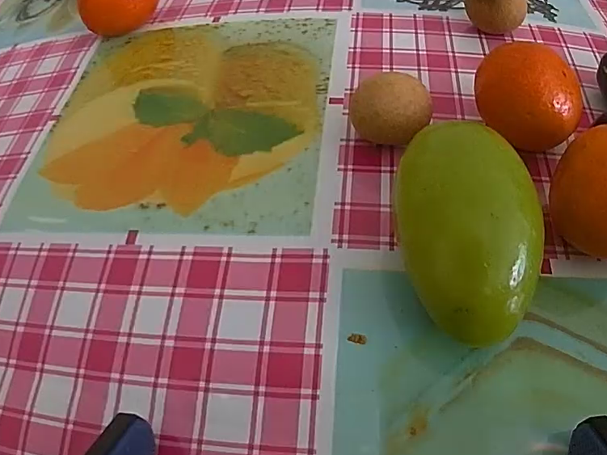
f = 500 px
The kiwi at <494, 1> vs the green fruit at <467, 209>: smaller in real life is the kiwi.
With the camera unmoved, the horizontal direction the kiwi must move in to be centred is left.
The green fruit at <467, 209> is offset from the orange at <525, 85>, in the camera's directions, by 2.5 cm left, 4.1 cm down and 2.7 cm back.
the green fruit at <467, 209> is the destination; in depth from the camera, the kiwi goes closer
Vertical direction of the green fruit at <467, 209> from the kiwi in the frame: down
